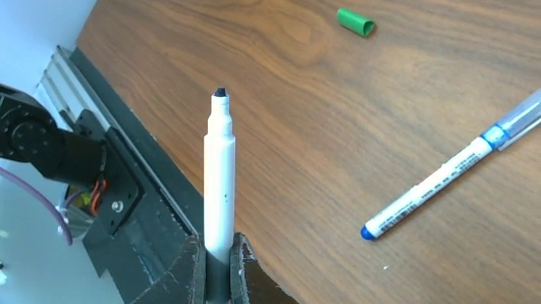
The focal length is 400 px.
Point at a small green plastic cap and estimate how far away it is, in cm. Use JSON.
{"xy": [359, 23], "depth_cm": 30.2}
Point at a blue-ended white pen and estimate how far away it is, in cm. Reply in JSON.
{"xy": [524, 117], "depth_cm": 22.4}
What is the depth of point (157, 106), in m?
0.468
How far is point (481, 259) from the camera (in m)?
0.231
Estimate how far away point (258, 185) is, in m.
0.350
